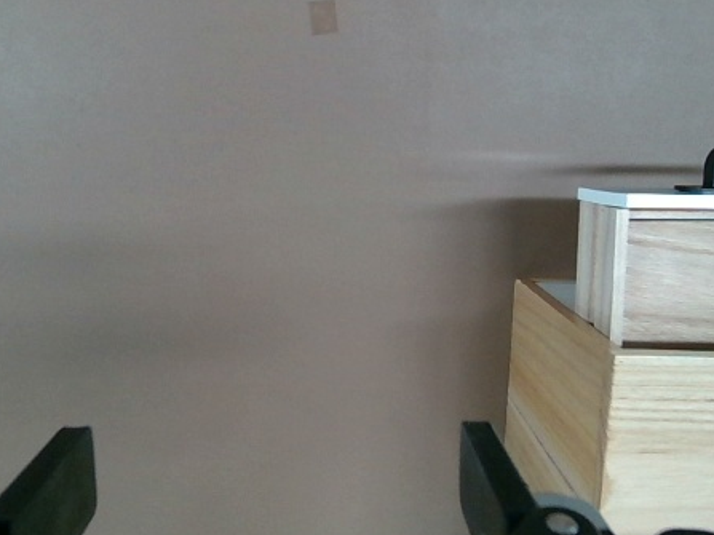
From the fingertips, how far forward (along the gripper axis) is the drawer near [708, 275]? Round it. about 25 cm
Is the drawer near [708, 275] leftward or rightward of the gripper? right
